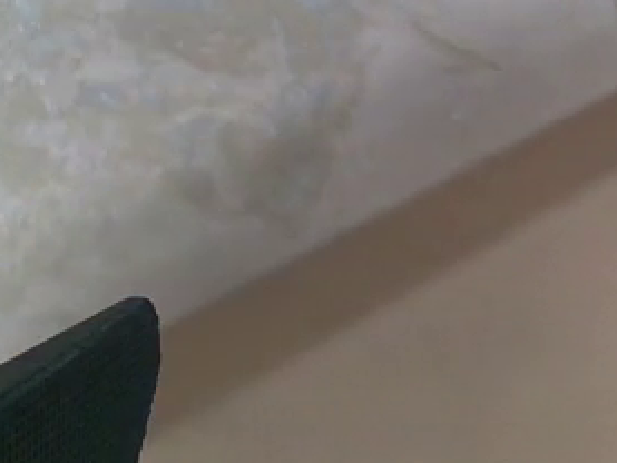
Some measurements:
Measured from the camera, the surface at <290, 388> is 23.5 centimeters away.
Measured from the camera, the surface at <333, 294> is 26.3 centimeters away.
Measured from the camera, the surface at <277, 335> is 25.2 centimeters away.
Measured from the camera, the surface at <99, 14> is 26.5 centimeters away.
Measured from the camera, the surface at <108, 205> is 27.8 centimeters away.
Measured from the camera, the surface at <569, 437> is 26.4 centimeters away.
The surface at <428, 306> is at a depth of 24.2 centimeters.
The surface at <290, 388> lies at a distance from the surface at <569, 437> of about 8.4 centimeters.
